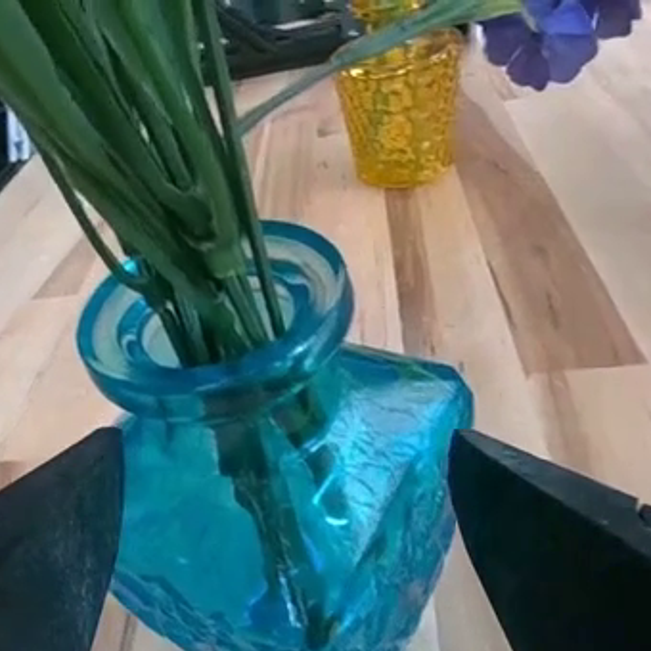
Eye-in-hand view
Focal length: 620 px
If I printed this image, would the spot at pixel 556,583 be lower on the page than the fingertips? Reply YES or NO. YES
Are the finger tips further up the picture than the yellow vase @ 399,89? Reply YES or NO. NO
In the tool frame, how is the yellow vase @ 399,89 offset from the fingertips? right: 7.8 cm, then up: 6.8 cm, then forward: 27.3 cm
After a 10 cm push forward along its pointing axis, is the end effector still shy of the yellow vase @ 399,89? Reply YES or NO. YES
